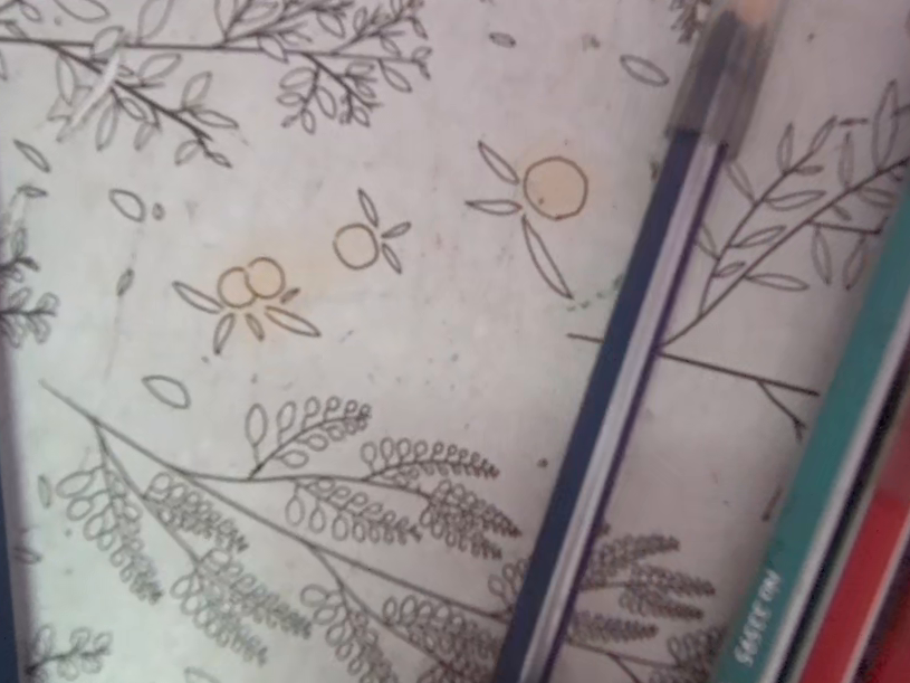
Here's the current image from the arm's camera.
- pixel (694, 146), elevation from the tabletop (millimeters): 0
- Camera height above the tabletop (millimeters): 101
